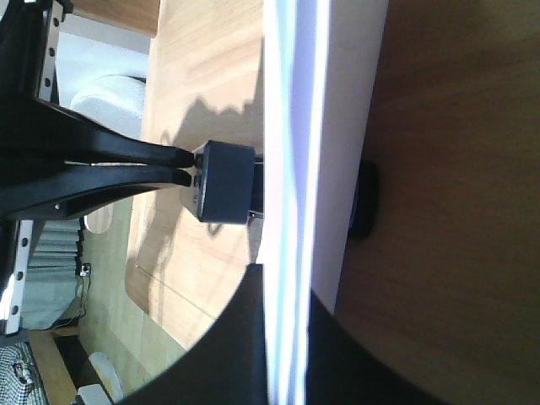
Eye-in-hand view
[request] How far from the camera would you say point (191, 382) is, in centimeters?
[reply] 6.2 cm
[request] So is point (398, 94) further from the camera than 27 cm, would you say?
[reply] no
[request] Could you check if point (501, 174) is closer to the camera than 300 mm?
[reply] yes
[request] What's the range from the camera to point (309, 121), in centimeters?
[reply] 8.3 cm
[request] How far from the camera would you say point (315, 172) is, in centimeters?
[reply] 8.3 cm
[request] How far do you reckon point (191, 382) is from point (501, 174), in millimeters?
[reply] 135 mm
